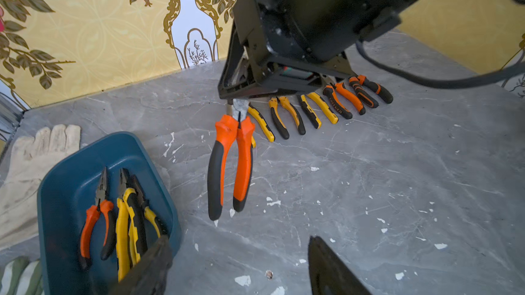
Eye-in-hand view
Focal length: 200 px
Q: What is the distance that the fingertips are from the small hand pliers at (103, 207)?
A: 13.2 inches
Q: Work out how far left or right the shallow plastic storage box at (75, 290) is from the claw.
A: Left 8.3 inches
Q: What is the two-direction offset between the gripper axis and the orange-handled pliers at (235, 127)?
A: Left 0.0 inches and up 0.3 inches
Q: Checking: how far is the shallow plastic storage box at (75, 290) from my camera right now?
A: 10.4 inches
